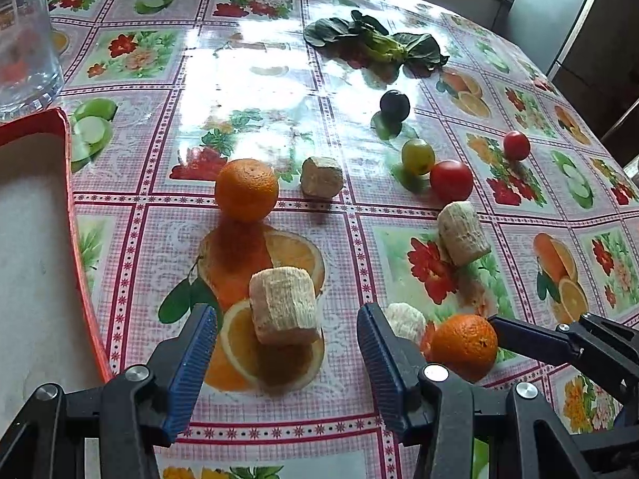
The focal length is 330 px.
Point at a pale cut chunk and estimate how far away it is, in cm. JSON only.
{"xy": [284, 313], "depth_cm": 12.7}
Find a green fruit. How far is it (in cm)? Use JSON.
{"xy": [417, 156], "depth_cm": 21.2}
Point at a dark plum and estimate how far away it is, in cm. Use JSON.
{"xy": [393, 102], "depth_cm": 24.9}
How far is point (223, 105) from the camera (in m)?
0.24
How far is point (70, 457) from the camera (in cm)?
5.0
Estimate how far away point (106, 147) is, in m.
0.20
